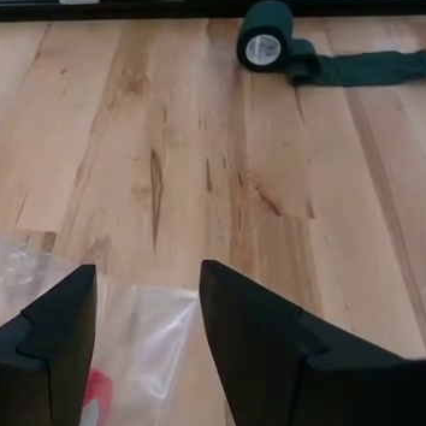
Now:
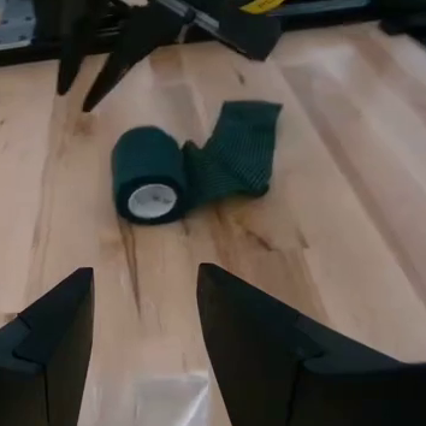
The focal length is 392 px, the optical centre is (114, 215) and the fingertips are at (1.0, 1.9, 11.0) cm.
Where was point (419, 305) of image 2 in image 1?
[400, 280]
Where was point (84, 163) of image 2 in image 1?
[131, 117]
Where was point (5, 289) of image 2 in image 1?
[47, 213]
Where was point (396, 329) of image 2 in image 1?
[374, 297]
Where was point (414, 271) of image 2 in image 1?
[405, 252]
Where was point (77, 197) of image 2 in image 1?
[119, 146]
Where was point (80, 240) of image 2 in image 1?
[114, 183]
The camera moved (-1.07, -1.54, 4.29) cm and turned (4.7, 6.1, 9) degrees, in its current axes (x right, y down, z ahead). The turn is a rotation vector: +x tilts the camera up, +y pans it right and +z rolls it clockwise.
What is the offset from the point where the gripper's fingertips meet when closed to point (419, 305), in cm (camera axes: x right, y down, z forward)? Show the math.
Same point in image 1: (400, 280)
Lens distortion: small
With the camera's turn undone = (400, 280) rotated by (-4.7, -6.1, -9) degrees = (352, 268)
Parallax in x = 352 − 419 = -67 px
Pixels from centre = 352 − 114 = 238 px
Depth = (focal length × move right − pixels from centre × move ahead) / parallax = (392 × (-1.07) − 238 × 4.29) / (-67) = (-419.44 − 1021.02) / (-67) = -1440.46 / (-67) = 21.5 cm
Right of the camera ≈ 17.0 cm
Down from the camera ≈ 5.0 cm
Offset = (right, down, depth) − fingertips = (17.0, 5.0, 21.5) − (1.0, 1.9, 11.0) = (16.0, 3.1, 10.5) cm
Is that point where the fingertips would close? no
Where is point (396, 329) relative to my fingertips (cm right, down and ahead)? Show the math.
Same point in image 1: (374, 297)
Lens distortion: small
With the camera's turn undone = (374, 297) rotated by (-4.7, -6.1, -9) degrees = (333, 288)
Parallax in x = 333 − 396 = -63 px
Pixels from centre = 333 − 114 = 219 px
Depth = (focal length × move right − pixels from centre × move ahead) / parallax = (392 × (-1.07) − 219 × 4.29) / (-63) = (-419.44 − 939.51) / (-63) = -1358.95 / (-63) = 21.6 cm
Right of the camera ≈ 15.8 cm
Down from the camera ≈ 6.4 cm
Offset = (right, down, depth) − fingertips = (15.8, 6.4, 21.6) − (1.0, 1.9, 11.0) = (14.8, 4.5, 10.6) cm
Is that point where the fingertips would close? no
